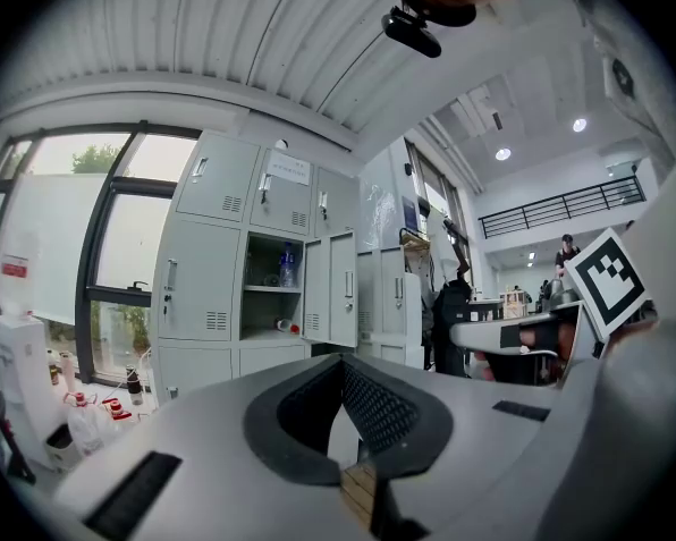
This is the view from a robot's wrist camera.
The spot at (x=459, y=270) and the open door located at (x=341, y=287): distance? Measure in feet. 4
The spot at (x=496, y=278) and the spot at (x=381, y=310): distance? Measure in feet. 25
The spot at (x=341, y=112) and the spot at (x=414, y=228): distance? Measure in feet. 5
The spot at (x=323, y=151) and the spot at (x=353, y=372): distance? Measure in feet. 6
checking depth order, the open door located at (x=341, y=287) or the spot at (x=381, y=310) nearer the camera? open door located at (x=341, y=287)
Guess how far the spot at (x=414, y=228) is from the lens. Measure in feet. 7
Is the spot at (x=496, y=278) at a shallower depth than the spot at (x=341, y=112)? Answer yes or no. no
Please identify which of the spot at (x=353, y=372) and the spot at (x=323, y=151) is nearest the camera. spot at (x=353, y=372)
